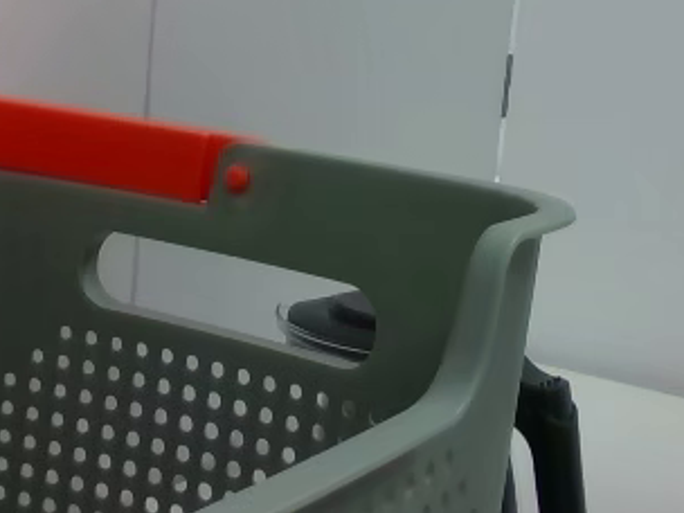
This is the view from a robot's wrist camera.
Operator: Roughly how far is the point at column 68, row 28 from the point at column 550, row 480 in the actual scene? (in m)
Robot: The straight-line distance between the point at column 68, row 28 and the point at column 550, row 480 is 0.256 m.
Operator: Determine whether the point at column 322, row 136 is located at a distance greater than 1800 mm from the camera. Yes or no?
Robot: No
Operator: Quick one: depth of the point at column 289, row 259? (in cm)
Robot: The point at column 289, row 259 sits 42.2 cm from the camera.
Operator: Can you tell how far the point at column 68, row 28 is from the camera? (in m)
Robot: The point at column 68, row 28 lies at roughly 0.546 m from the camera.
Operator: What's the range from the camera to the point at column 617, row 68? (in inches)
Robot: From the lens, the point at column 617, row 68 is about 34.7 in away.
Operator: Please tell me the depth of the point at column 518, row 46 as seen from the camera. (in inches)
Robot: The point at column 518, row 46 lies at roughly 35.9 in from the camera.
